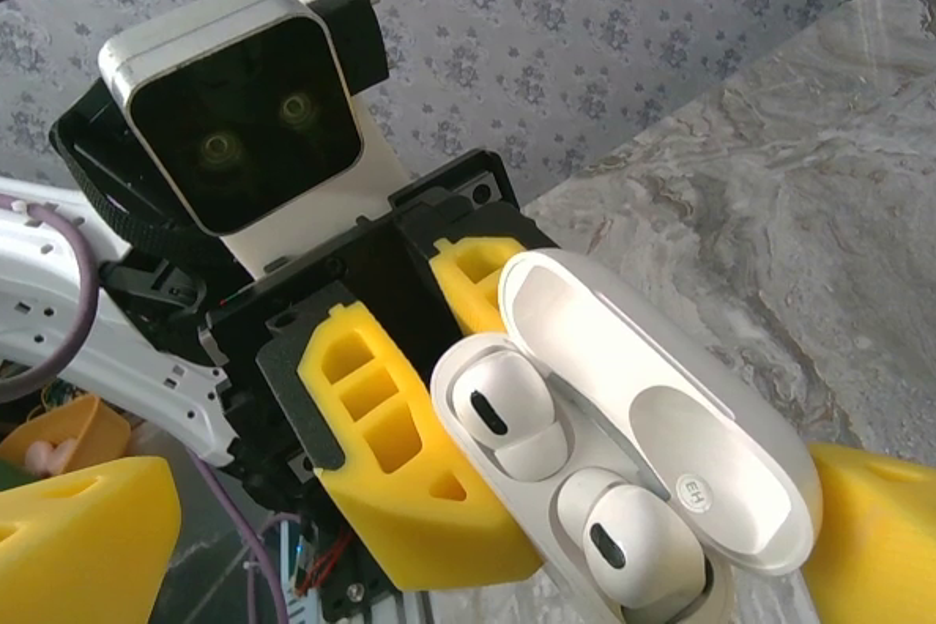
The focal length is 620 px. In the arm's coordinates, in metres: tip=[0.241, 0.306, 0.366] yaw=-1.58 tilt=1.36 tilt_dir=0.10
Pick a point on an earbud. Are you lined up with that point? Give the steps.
Earbud: pixel (503, 402)
Where the gripper would land if it went straight down: (479, 478)
Gap right in the picture ~ 0.008 m
Gap up in the picture ~ 0.006 m
Picture right, in the arm's axes = (cos(yaw), sin(yaw)) = (cos(-1.58), sin(-1.58)) = (-0.009, -1.000)
Picture up, in the arm's axes = (-sin(yaw), cos(yaw)) = (1.000, -0.009)
Move = gap right * picture right + gap up * picture up = 0.008 * (-0.009, -1.000) + 0.006 * (1.000, -0.009) = (0.006, -0.008) m
New position = tip + move = (0.241, 0.306) + (0.006, -0.008) = (0.247, 0.298) m
Length of the move = sqrt(0.006**2 + (-0.008)**2) = 0.010 m
Lined up (within 0.02 m)? 0.010 < 0.02, so yes
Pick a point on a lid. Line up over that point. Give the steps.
Lid: pixel (738, 473)
Where the gripper would land if it went straight down: (479, 478)
Gap right in the picture ~ 0.036 m
Gap up in the picture ~ -0.008 m
Picture right, in the arm's axes = (cos(yaw), sin(yaw)) = (cos(-1.58), sin(-1.58)) = (-0.009, -1.000)
Picture up, in the arm's axes = (-sin(yaw), cos(yaw)) = (1.000, -0.009)
Move = gap right * picture right + gap up * picture up = 0.036 * (-0.009, -1.000) + (-0.008) * (1.000, -0.009) = (-0.008, -0.036) m
New position = tip + move = (0.241, 0.306) + (-0.008, -0.036) = (0.233, 0.270) m
Length of the move = sqrt((-0.008)**2 + (-0.036)**2) = 0.037 m
Lined up to begin with (within 0.02 m)? 0.037 >= 0.02, so no
